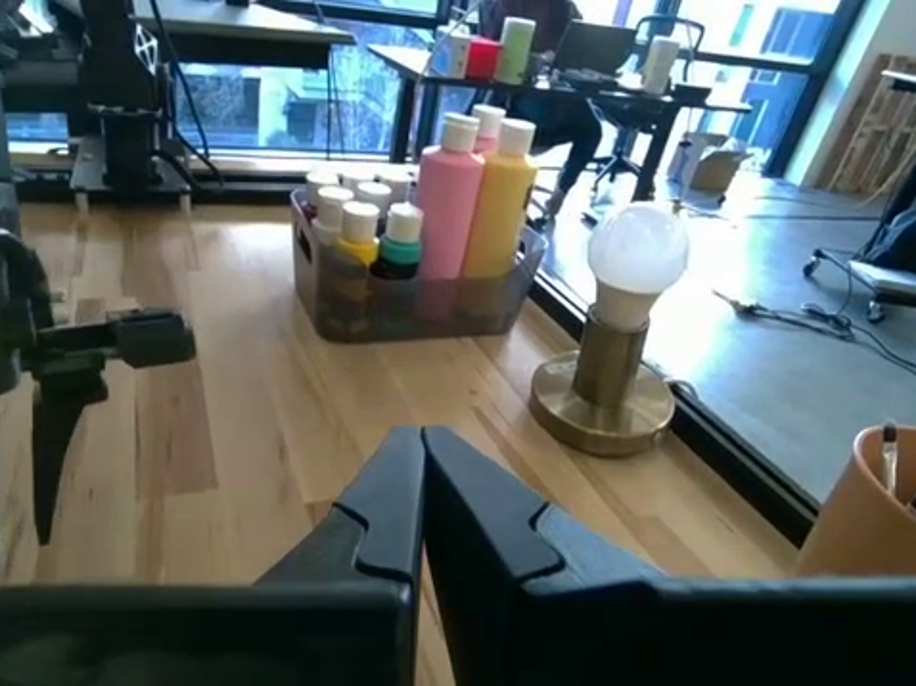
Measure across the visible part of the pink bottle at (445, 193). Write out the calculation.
Real span ≈ 12.7 cm
Edges: (429, 279), (461, 116)
Span in pixels = sqrt((461 - 429)^2 + (279 - 116)^2) = 166 px
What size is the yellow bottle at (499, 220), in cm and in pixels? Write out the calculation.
Real span ≈ 12.5 cm
Edges: (487, 277), (520, 121)
Span in pixels = sqrt((520 - 487)^2 + (277 - 121)^2) = 159 px
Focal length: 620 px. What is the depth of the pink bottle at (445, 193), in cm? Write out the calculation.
Depth = focal length * real span / span in pixels = 620 * 12.7 / 166 = 47.4 cm
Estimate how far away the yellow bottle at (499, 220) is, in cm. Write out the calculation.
Depth = focal length * real span / span in pixels = 620 * 12.5 / 159 = 48.7 cm
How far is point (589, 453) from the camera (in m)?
0.412
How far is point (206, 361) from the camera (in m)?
0.448
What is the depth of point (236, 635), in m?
0.035
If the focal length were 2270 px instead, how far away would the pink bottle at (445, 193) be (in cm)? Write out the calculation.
Depth = focal length * real span / span in pixels = 2270 * 12.7 / 166 = 173.7 cm
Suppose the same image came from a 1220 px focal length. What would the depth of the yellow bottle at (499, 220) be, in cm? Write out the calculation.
Depth = focal length * real span / span in pixels = 1220 * 12.5 / 159 = 95.9 cm
